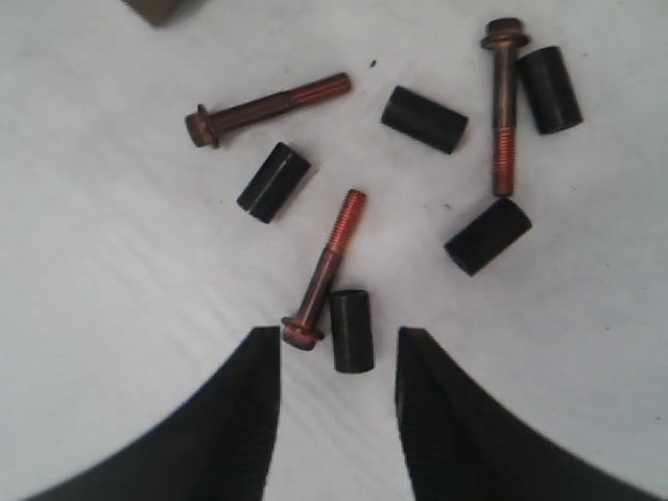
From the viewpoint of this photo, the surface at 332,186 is 9.2 inches away.
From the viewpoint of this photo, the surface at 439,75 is 9.1 inches away.
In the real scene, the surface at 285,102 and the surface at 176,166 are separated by 2.4 inches, point to point.
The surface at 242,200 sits 8.7 inches from the camera.
